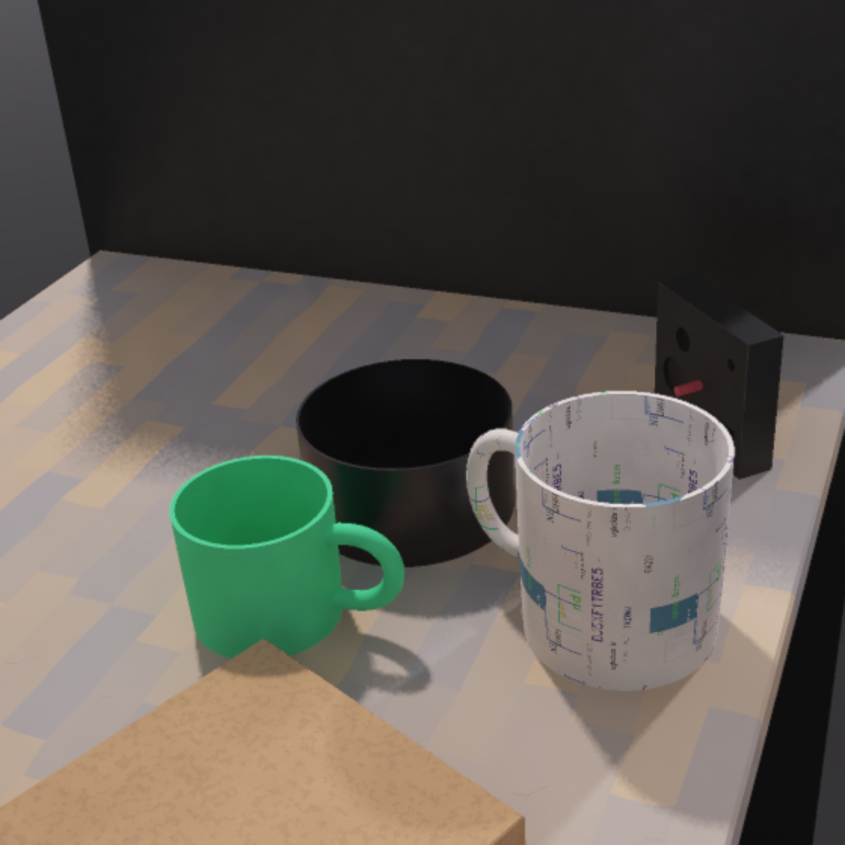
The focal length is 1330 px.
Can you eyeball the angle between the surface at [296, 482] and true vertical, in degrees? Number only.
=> 0
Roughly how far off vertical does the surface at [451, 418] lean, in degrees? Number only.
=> 0
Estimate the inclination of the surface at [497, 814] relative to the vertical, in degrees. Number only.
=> 90
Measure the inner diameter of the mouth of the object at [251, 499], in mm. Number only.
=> 73
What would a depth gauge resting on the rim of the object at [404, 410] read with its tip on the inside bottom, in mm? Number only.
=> 57
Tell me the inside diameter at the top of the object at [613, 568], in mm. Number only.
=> 91
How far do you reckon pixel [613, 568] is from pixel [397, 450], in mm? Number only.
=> 240
